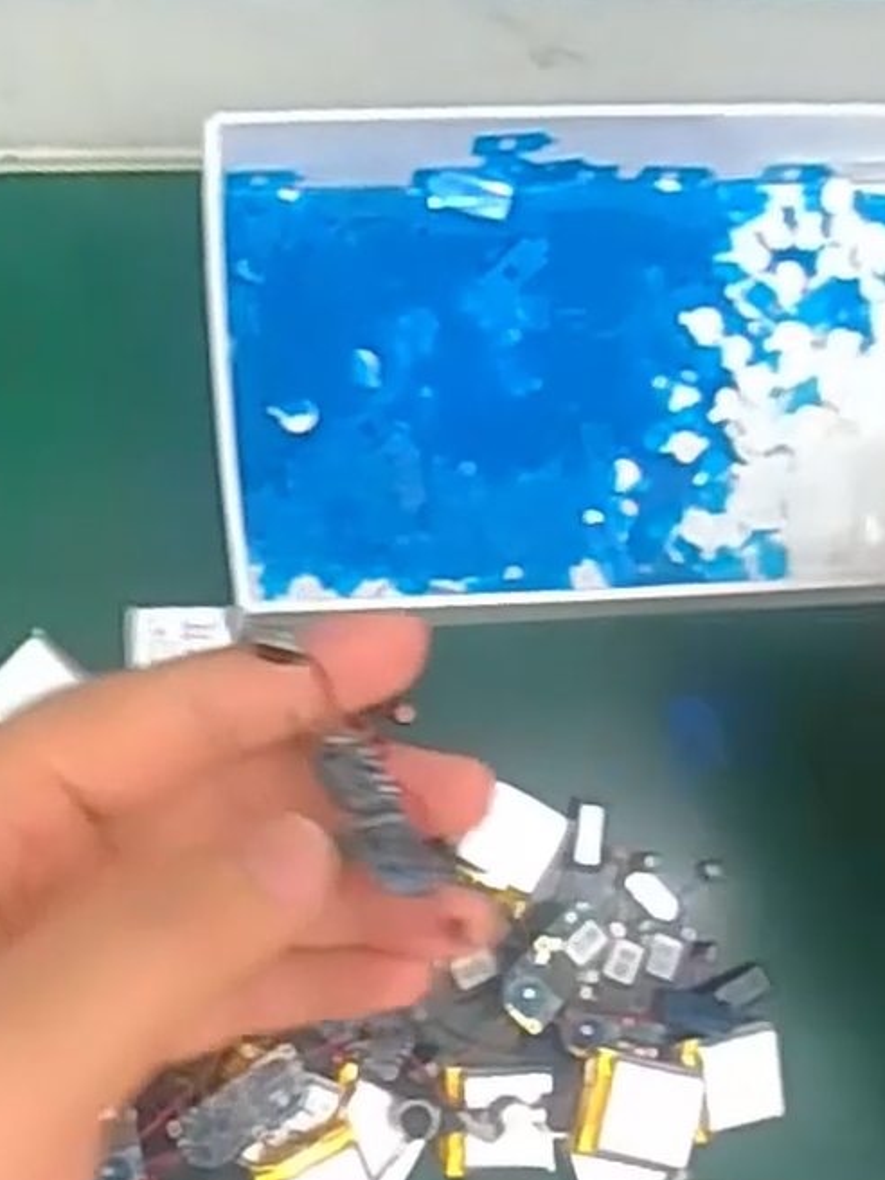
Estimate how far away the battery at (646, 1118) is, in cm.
26.8
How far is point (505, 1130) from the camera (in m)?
0.26
